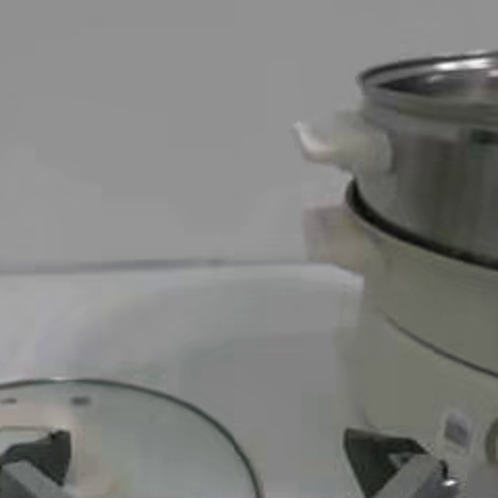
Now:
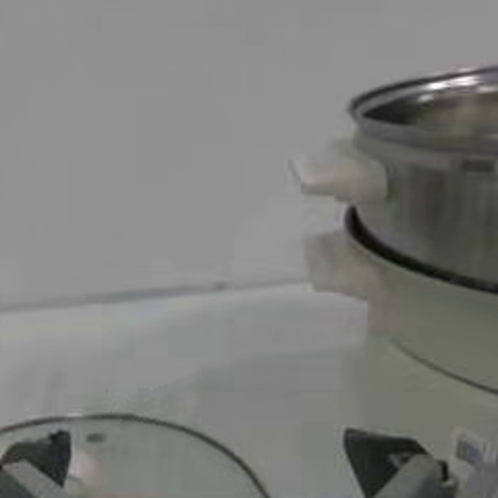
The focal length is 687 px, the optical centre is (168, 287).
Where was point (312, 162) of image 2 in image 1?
[316, 130]
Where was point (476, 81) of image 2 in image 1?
[488, 65]
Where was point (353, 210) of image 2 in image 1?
[355, 184]
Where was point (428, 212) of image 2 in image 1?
[432, 185]
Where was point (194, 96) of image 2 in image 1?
[201, 66]
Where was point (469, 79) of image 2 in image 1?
[482, 62]
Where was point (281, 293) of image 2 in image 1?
[277, 272]
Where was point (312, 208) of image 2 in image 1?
[314, 182]
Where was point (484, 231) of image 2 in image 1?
[488, 205]
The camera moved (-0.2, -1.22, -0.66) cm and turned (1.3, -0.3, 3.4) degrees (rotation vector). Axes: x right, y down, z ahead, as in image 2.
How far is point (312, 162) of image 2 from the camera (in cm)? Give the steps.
In image 1: (316, 130)
Lens distortion: small
With the camera's turn undone = (316, 130) rotated by (-1.3, 0.3, -3.4) degrees = (310, 138)
Shift in y = 138 - 162 = -24 px
Pixels from centre = 138 - 287 = -149 px
Depth = (focal length * move down - pixels from centre * move ahead) / shift = (687 * (-1.22) - (-149) * (-0.66)) / (-24) = (-838.14 - 98.34) / (-24) = -936.48 / (-24) = 39.0 cm
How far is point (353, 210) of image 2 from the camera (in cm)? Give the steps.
In image 1: (355, 184)
Lens distortion: small
With the camera's turn undone = (355, 184) rotated by (-1.3, 0.3, -3.4) degrees = (352, 189)
Shift in y = 189 - 210 = -21 px
Pixels from centre = 189 - 287 = -98 px
Depth = (focal length * move down - pixels from centre * move ahead) / shift = (687 * (-1.22) - (-98) * (-0.66)) / (-21) = (-838.14 - 64.68) / (-21) = -902.82 / (-21) = 43.0 cm
